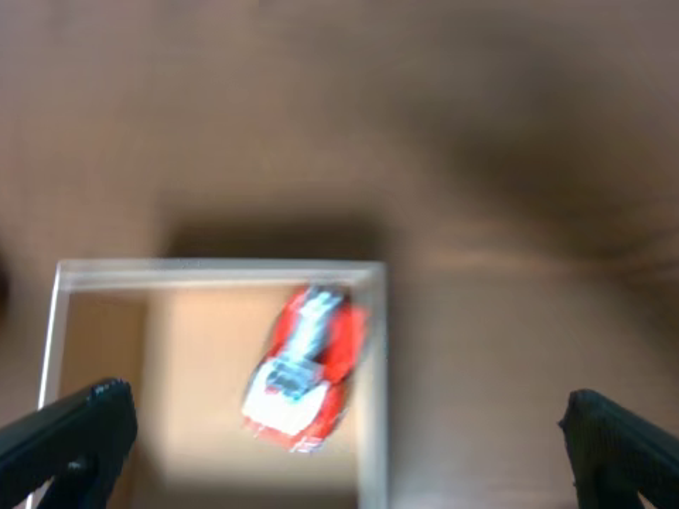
point (507, 427) camera depth = 32 centimetres
Distance (point (115, 163), point (364, 106)) = 22 centimetres
measured depth of point (434, 297) = 34 centimetres
depth reading for point (634, 314) = 32 centimetres
point (378, 180) depth value = 37 centimetres
point (115, 163) depth estimate = 40 centimetres
